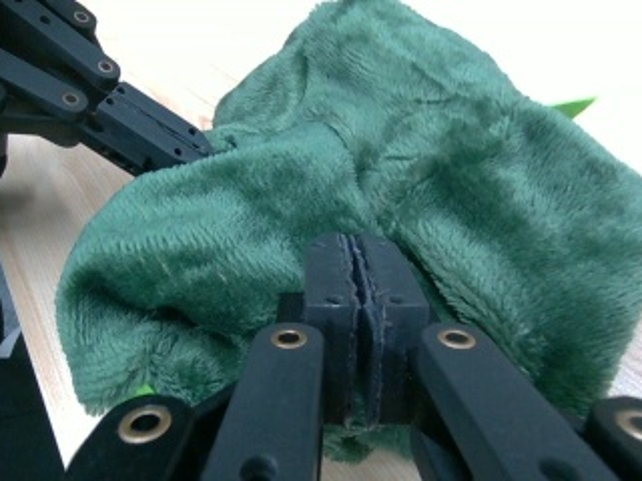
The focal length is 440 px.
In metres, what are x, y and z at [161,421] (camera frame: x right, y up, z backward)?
(-0.020, -0.023, -0.055)

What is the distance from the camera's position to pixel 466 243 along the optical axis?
0.11 metres

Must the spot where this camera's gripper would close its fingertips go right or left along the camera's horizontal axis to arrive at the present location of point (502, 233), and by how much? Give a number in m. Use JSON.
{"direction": "right", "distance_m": 0.039}

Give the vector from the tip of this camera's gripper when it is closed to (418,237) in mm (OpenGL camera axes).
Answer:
(17, 7, 9)

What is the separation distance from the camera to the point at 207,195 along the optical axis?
113mm

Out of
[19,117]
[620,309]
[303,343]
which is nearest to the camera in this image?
[303,343]

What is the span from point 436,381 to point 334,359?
2.0 centimetres

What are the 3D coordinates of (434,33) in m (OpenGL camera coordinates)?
(0.037, 0.069, -0.144)

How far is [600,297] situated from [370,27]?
0.11 meters

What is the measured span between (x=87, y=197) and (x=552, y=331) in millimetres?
225

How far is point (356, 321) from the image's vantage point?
79 millimetres

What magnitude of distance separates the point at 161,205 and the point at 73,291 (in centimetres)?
2.6

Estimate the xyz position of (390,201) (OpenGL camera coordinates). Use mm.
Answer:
(18, 10, -114)

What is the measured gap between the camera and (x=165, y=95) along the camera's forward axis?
0.864 feet

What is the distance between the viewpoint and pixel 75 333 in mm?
91

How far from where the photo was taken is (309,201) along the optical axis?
0.11m

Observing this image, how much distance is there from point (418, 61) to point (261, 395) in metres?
0.12

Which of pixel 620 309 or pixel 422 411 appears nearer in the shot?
pixel 422 411

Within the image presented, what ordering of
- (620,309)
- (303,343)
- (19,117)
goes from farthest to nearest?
1. (19,117)
2. (620,309)
3. (303,343)

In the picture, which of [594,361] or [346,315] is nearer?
[346,315]

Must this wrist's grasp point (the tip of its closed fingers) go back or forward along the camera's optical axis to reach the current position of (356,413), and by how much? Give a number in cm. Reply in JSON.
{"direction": "back", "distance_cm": 3.2}

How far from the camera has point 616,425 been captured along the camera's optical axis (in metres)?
0.05

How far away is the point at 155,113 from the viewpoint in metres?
0.15

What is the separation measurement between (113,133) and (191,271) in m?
0.08

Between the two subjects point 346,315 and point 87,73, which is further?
point 87,73

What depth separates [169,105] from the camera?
0.26 meters

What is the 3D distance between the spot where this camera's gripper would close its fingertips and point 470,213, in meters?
0.04
